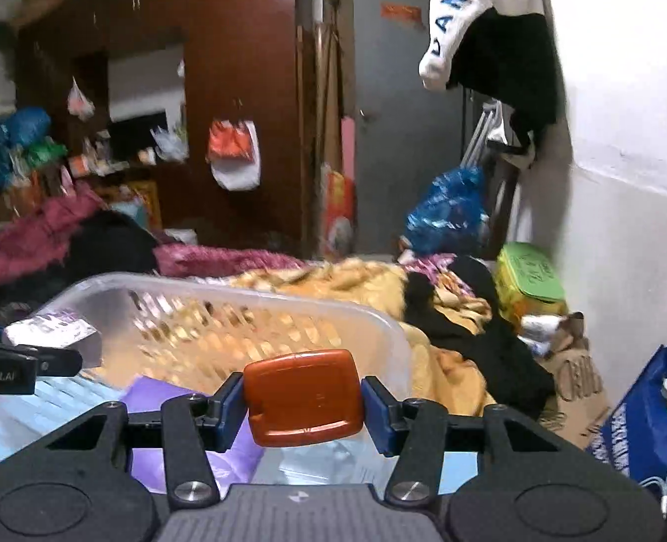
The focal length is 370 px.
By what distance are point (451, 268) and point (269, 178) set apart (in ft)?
4.99

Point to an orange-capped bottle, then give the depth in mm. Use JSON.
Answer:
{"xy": [304, 398], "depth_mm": 126}

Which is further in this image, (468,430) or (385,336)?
(385,336)

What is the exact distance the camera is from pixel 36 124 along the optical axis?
6.688ft

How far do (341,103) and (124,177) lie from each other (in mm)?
1703

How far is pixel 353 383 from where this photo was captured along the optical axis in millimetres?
129

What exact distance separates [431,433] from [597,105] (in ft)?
3.44

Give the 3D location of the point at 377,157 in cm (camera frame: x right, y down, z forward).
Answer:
(31.2, -78.2, 246.5)

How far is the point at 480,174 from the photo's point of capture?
5.004 feet

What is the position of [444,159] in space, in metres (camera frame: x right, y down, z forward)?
(0.780, -0.781, 2.430)

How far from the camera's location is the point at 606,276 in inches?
28.45

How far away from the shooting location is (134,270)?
1.16 meters

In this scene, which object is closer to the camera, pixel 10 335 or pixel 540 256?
pixel 10 335

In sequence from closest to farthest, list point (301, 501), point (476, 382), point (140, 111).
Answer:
point (301, 501) < point (476, 382) < point (140, 111)

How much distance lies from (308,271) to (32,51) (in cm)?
327.5

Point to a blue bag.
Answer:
(652, 425)

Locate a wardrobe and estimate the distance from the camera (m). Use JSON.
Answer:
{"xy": [234, 87], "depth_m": 2.084}

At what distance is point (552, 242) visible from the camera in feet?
3.41

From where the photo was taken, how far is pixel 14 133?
1.97 m

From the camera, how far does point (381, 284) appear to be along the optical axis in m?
1.08
